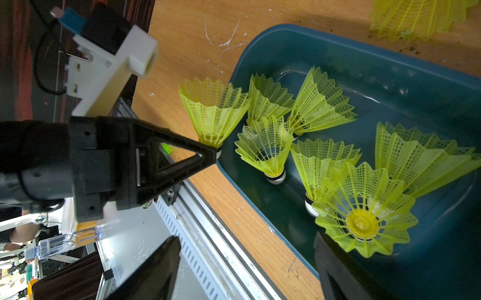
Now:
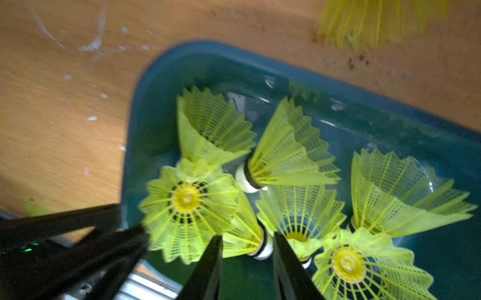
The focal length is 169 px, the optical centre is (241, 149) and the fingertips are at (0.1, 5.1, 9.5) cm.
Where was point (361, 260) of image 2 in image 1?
[375, 222]
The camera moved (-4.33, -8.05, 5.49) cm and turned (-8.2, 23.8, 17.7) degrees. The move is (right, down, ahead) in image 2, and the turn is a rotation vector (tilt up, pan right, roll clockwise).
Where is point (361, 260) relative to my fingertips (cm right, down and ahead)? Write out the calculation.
In image 1: (375, 222)
Lens distortion: small
Corrected for the turn = (375, 222) rotated by (8.2, -23.8, -17.7) degrees = (292, 159)
Disparity in y = 159 - 260 = -101 px
Pixels from centre = 159 - 149 = 10 px
Depth = (focal length * move down - pixels from centre * move ahead) / disparity = (169 * (-8.05) - 10 * 5.49) / (-101) = (-1360.45 - 54.9) / (-101) = -1415.35 / (-101) = 14.0 cm
Right of the camera ≈ 10.0 cm
Down from the camera ≈ 8.7 cm
Offset = (right, down, depth) - fingertips = (10.0, 8.7, 14.0) - (0.1, 5.1, 9.5) = (9.9, 3.6, 4.5) cm
If I closed now, would that point be between the fingertips? no
